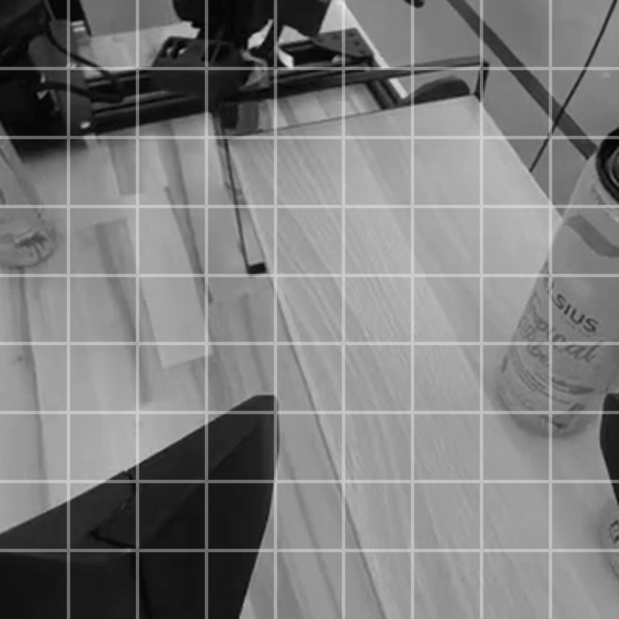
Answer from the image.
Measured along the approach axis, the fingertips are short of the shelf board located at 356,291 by 25.2 cm.
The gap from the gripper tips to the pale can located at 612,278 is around 13.4 cm.
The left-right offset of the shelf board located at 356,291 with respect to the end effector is 3.0 cm to the left.
